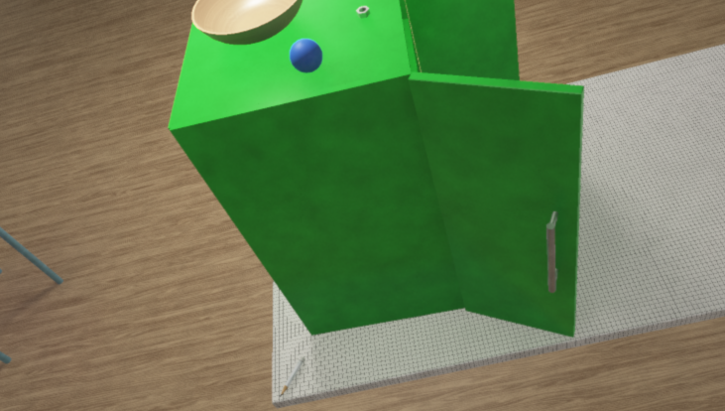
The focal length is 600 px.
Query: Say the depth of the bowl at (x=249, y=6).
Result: approximately 91 centimetres
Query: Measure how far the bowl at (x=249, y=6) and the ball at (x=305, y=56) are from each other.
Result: approximately 22 centimetres
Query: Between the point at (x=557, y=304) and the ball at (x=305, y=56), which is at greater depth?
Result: the point at (x=557, y=304)
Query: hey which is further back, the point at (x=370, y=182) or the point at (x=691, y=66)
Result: the point at (x=691, y=66)
